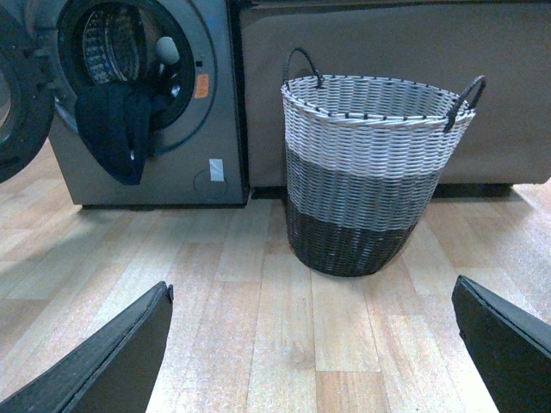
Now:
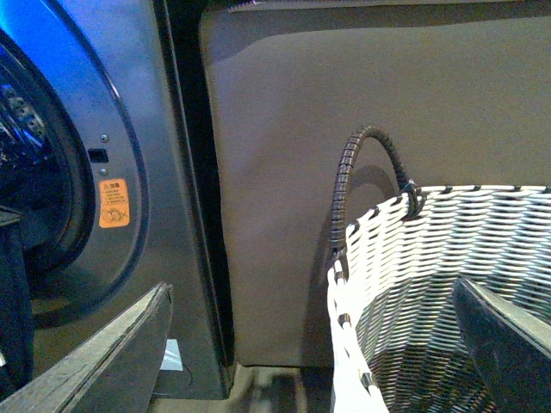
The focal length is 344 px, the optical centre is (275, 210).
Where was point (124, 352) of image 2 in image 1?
on the gripper
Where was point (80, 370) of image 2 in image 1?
on the gripper
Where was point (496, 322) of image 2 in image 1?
on the gripper
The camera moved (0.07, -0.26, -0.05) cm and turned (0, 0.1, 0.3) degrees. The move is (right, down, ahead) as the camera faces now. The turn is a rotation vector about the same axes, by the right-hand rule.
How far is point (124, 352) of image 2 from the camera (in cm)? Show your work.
In image 1: it moves with the camera, so can't triangulate
Depth by eye ≈ 7.3 cm
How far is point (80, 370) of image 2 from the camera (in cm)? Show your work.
In image 1: it moves with the camera, so can't triangulate
Depth by eye ≈ 6.5 cm
